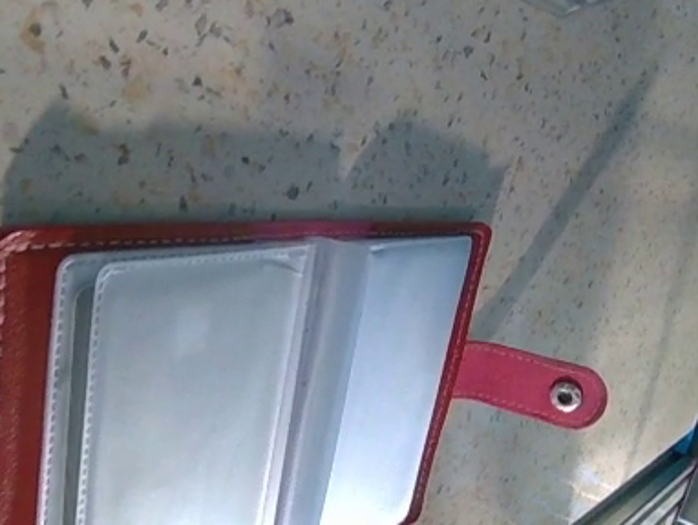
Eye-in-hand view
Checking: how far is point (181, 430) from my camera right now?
13.9 centimeters
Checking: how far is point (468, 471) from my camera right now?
28.3 centimeters
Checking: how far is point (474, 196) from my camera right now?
22.4 centimeters
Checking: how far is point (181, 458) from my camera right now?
14.1 centimeters
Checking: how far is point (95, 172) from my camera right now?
12.0 centimeters
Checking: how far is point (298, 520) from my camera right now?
17.9 centimeters
